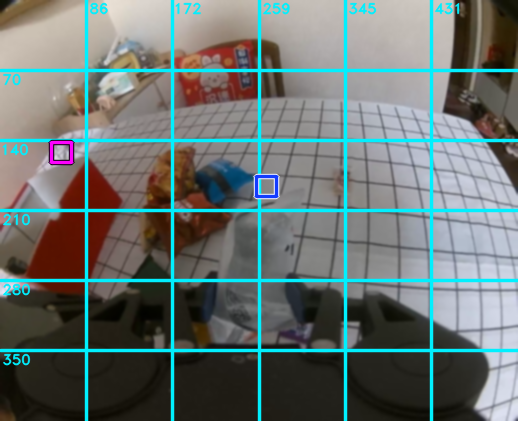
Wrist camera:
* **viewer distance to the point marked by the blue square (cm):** 32.4
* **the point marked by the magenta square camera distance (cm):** 54.7
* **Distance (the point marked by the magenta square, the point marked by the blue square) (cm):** 67.3
